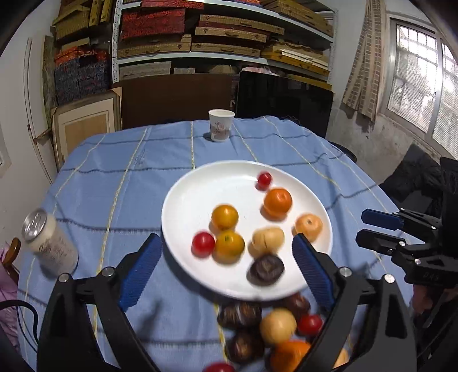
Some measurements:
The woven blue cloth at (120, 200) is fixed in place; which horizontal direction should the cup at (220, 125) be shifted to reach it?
Left.

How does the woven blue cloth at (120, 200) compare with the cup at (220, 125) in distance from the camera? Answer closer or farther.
Closer.

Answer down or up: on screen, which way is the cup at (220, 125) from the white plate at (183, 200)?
Up.

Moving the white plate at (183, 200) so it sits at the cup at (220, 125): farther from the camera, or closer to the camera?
Farther.

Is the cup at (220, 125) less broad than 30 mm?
No.

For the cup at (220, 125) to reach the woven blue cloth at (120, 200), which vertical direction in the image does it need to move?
Down.

